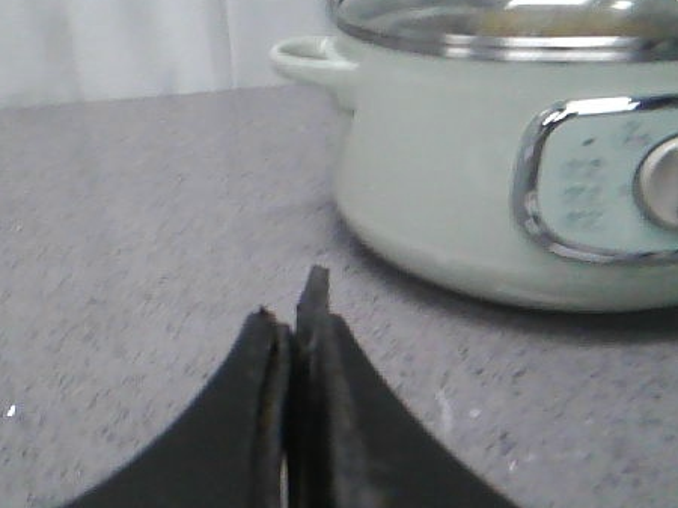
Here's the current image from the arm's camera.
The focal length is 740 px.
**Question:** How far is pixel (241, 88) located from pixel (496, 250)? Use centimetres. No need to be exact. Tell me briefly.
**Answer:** Straight-line distance, pixel (241, 88) to pixel (496, 250): 51 centimetres.

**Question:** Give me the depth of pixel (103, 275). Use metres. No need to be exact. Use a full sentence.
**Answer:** From the viewpoint of this photo, pixel (103, 275) is 0.42 metres away.

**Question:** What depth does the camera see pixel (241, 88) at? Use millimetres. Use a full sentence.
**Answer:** The distance from the camera to pixel (241, 88) is 781 millimetres.

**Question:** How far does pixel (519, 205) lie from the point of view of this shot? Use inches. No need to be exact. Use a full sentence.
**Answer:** The estimated depth of pixel (519, 205) from the camera is 13 inches.

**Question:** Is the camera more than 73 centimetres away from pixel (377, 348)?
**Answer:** No.

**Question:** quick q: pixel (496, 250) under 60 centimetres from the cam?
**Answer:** Yes.

